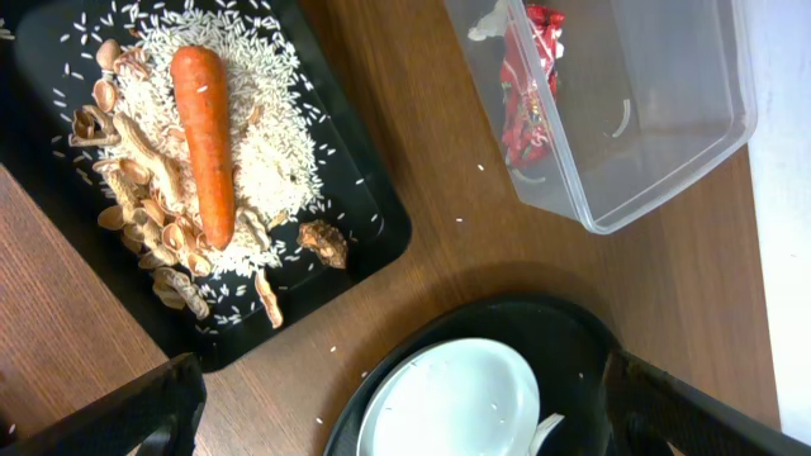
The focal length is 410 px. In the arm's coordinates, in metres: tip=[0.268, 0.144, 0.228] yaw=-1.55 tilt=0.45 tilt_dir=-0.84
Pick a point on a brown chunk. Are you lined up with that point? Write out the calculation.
Brown chunk: pixel (322, 240)
Where the gripper would land: (299, 224)
Offset right in the picture: about 0.015 m
Offset up in the picture: about -0.010 m
Picture right, in the arm's axes = (cos(yaw), sin(yaw)) = (cos(-1.55), sin(-1.55)) = (0.021, -1.000)
Picture up, in the arm's axes = (-sin(yaw), cos(yaw)) = (1.000, 0.021)
Move = offset right * picture right + offset up * picture up = 0.015 * (0.021, -1.000) + (-0.010) * (1.000, 0.021) = (-0.010, -0.015) m
Target = tip + move = (0.268, 0.144) + (-0.010, -0.015) = (0.258, 0.129) m
Distance to move = sqrt((-0.010)^2 + (-0.015)^2) = 0.018 m
Lined up (within 0.02 m)? 0.018 < 0.02, so yes
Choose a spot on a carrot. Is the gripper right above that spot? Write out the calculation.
Carrot: pixel (198, 69)
Where the gripper would land: (299, 224)
Offset right in the picture: about -0.060 m
Offset up in the picture: about 0.103 m
Picture right, in the arm's axes = (cos(yaw), sin(yaw)) = (cos(-1.55), sin(-1.55)) = (0.021, -1.000)
Picture up, in the arm's axes = (-sin(yaw), cos(yaw)) = (1.000, 0.021)
Move = offset right * picture right + offset up * picture up = -0.060 * (0.021, -1.000) + 0.103 * (1.000, 0.021) = (0.102, 0.062) m
Target = tip + move = (0.268, 0.144) + (0.102, 0.062) = (0.370, 0.206) m
Distance to move = sqrt(0.102^2 + 0.062^2) = 0.119 m
Lined up (within 0.02 m)? 0.119 >= 0.02, so no
